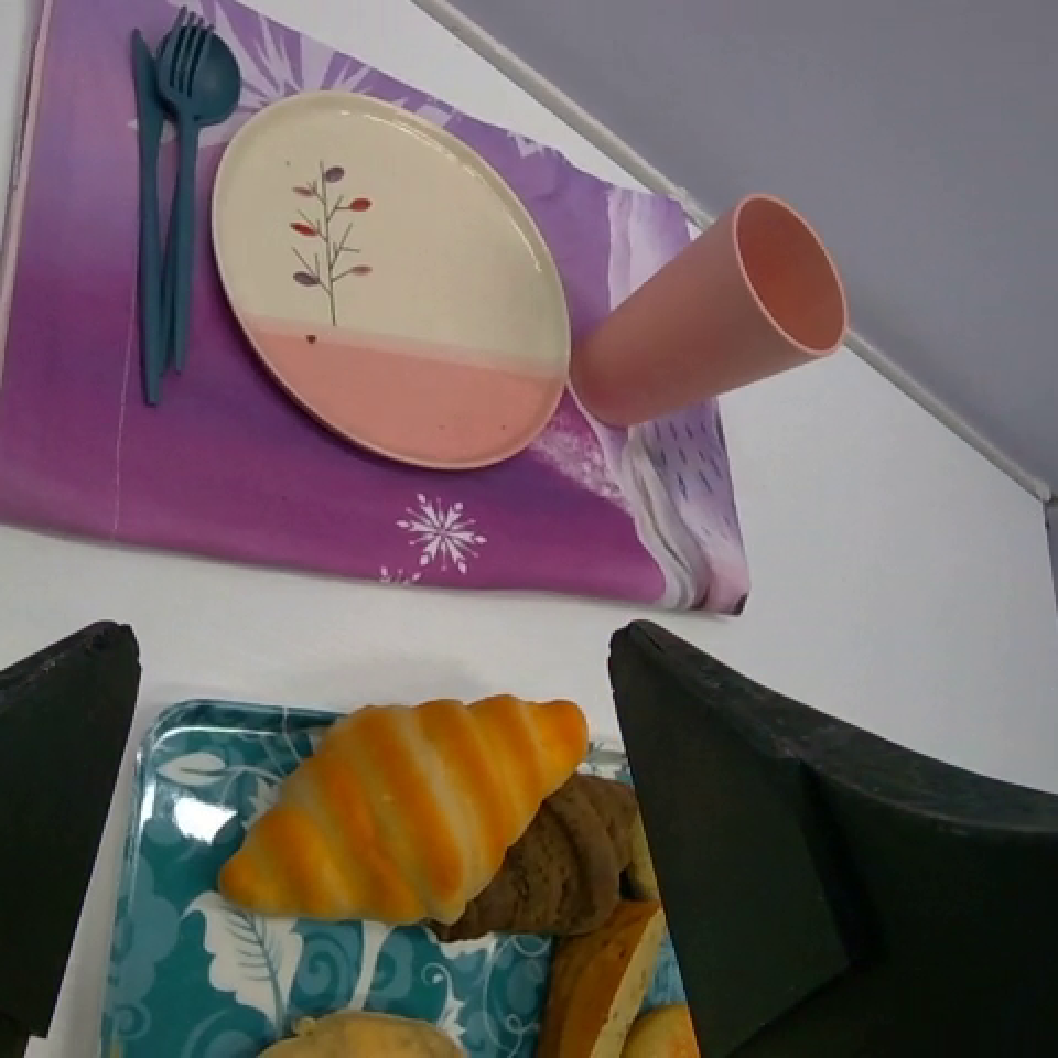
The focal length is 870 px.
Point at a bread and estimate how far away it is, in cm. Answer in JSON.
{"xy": [397, 821], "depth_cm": 29.3}
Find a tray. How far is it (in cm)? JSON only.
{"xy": [212, 979], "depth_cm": 30.2}
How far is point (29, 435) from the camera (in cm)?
31.0
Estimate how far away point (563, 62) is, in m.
0.572
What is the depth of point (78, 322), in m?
0.337
